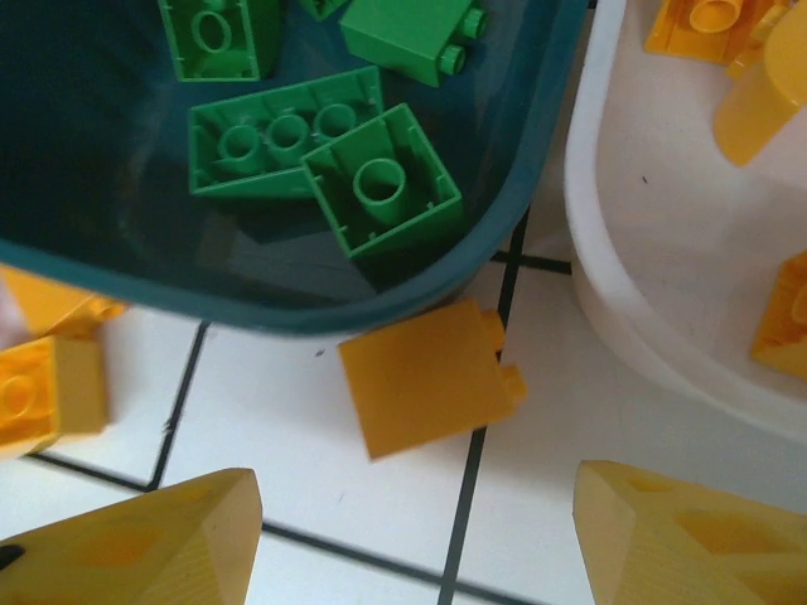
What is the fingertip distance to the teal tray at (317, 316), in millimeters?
38 mm
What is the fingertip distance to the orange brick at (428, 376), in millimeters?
38 mm
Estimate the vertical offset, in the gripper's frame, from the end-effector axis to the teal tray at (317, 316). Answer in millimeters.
up 27 mm
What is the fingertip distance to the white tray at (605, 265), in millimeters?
54 mm
